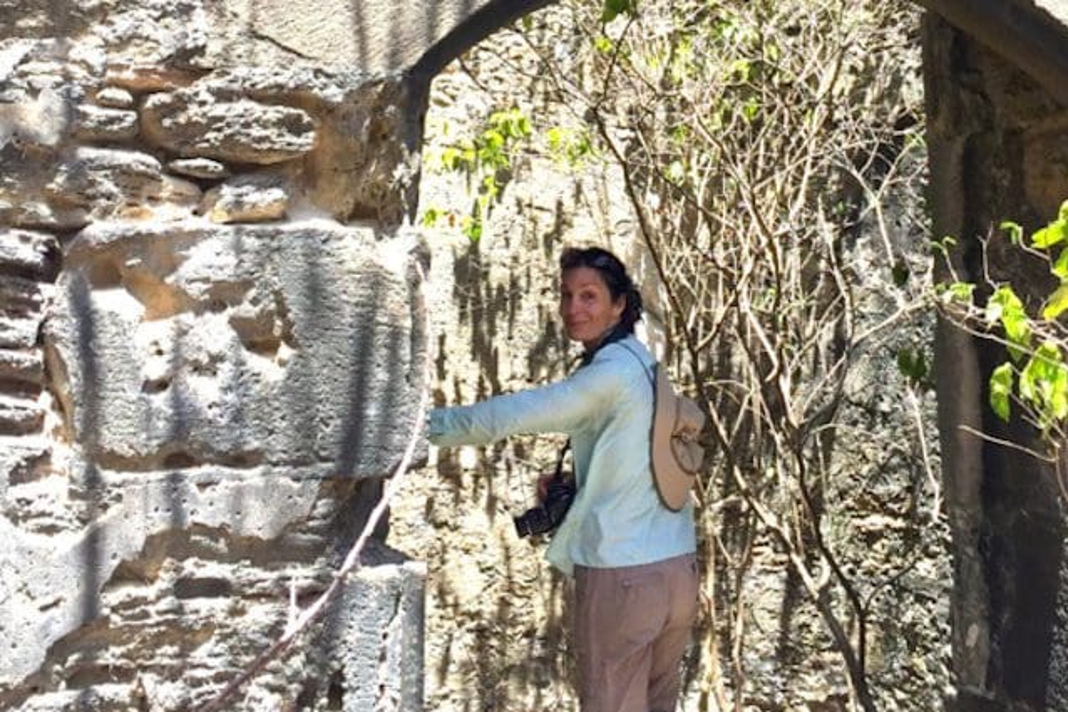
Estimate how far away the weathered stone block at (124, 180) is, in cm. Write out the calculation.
Endpoints: (46, 188), (199, 188)
Real size ≈ 24.0 cm
Apparent size = 199 - 46 = 153 px
Focal length ≈ 1410 px
Distance from the camera = focal length * real size / apparent size = 1410 * 24.0 / 153 = 221.2 cm
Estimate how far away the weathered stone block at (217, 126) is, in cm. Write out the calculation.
Endpoints: (139, 117), (317, 140)
Real size ≈ 28.4 cm
Apparent size = sqrt((317 - 139)^2 + (140 - 117)^2) = 179 px
Distance from the camera = focal length * real size / apparent size = 1410 * 28.4 / 179 = 223.7 cm
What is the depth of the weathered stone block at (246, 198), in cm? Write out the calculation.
Endpoints: (203, 201), (291, 198)
Real size ≈ 14.1 cm
Apparent size = sqrt((291 - 203)^2 + (201 - 198)^2) = 88 px
Distance from the camera = focal length * real size / apparent size = 1410 * 14.1 / 88 = 225.9 cm
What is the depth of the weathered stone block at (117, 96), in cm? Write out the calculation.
Endpoints: (94, 95), (135, 100)
Real size ≈ 6.4 cm
Apparent size = sqrt((135 - 94)^2 + (100 - 95)^2) = 41 px
Distance from the camera = focal length * real size / apparent size = 1410 * 6.4 / 41 = 220.1 cm
